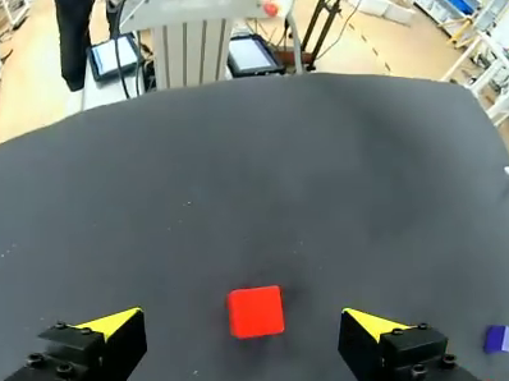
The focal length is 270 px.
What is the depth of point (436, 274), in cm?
23.0
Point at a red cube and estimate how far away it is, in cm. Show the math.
Pixel: (257, 316)
Endpoints: (229, 315), (282, 309)
Span in the image = √((282 - 229)² + (315 - 309)²) = 53 px
Physical span ≈ 3.4 cm
Depth = focal length × physical span / span in the image = 270 × 3.4 / 53 = 17.3 cm
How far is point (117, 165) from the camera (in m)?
0.208
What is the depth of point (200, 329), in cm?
17.9
